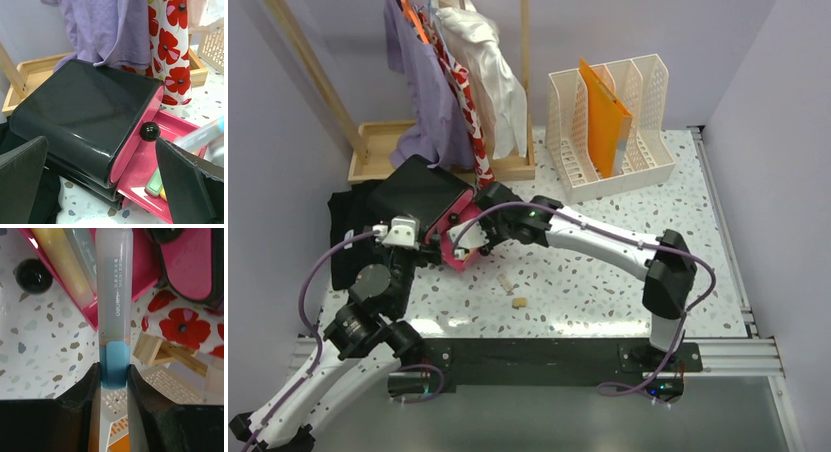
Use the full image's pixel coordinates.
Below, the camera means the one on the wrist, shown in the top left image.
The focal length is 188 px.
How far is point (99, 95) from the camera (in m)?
0.296
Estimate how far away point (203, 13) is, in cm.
27.3
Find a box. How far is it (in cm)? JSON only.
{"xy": [84, 114], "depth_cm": 27.4}
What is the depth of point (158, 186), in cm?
28.4
